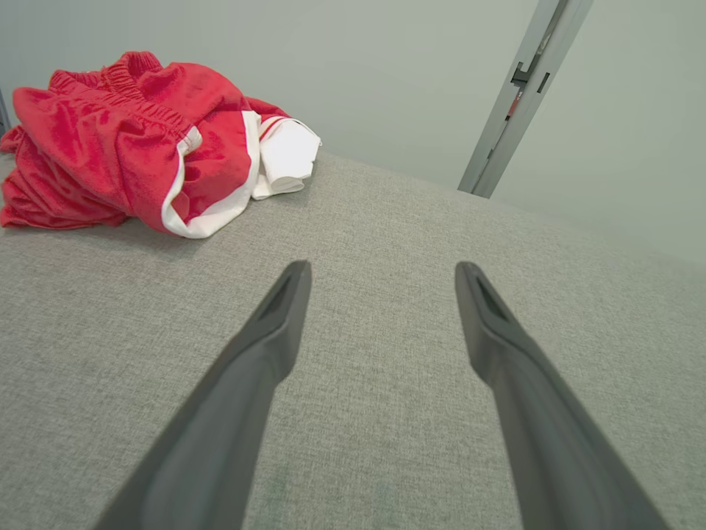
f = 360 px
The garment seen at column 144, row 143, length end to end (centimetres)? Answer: 27.8cm
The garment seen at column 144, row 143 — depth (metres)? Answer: 0.214m
